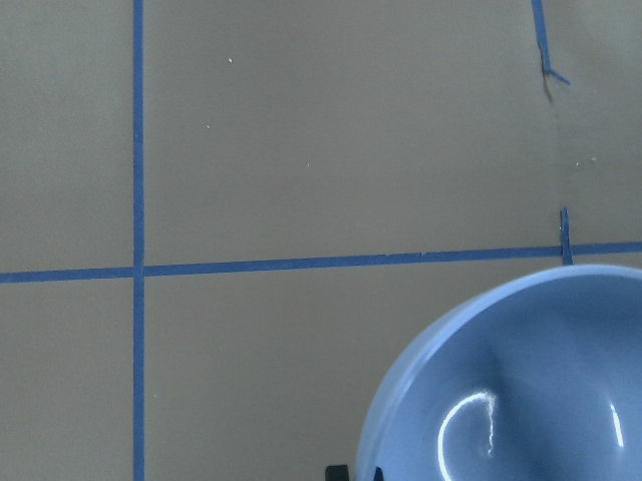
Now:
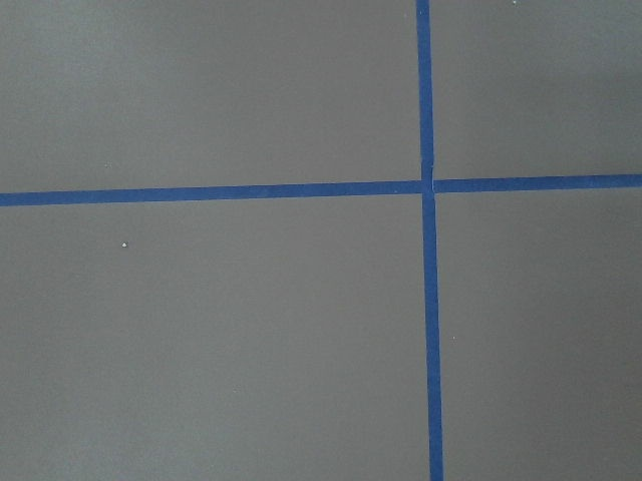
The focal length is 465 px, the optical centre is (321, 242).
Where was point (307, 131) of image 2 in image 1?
[45, 229]
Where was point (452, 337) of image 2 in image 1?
[156, 395]
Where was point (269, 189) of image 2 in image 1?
[13, 276]
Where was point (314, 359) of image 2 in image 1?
[42, 416]
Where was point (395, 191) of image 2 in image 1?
[113, 276]
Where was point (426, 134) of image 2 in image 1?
[139, 230]
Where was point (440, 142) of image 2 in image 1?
[149, 236]
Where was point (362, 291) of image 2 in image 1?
[84, 358]
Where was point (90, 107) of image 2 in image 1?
out of view
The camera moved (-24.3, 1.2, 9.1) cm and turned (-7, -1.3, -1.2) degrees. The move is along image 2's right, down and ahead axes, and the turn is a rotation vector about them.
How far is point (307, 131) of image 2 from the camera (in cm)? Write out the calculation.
In image 1: (45, 229)
Lens distortion: small
Without the rotation = (45, 229) rotated by (7, 1.3, 1.2) degrees = (57, 167)
Parallax in x = 57 - 307 = -250 px
Pixels from centre = 57 - 321 = -264 px
Depth = (focal length * move right - pixels from centre * move ahead) / parallax = (465 * (-24.3) - (-264) * 9.1) / (-250) = (-11299.5 - (-2402.4)) / (-250) = -8897.1 / (-250) = 35.6 cm
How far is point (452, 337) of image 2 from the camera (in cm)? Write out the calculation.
In image 1: (156, 395)
Lens distortion: small
Without the rotation = (156, 395) rotated by (7, 1.3, 1.2) degrees = (170, 330)
Parallax in x = 170 - 452 = -282 px
Pixels from centre = 170 - 321 = -151 px
Depth = (focal length * move right - pixels from centre * move ahead) / parallax = (465 * (-24.3) - (-151) * 9.1) / (-282) = (-11299.5 - (-1374.1)) / (-282) = -9925.4 / (-282) = 35.2 cm
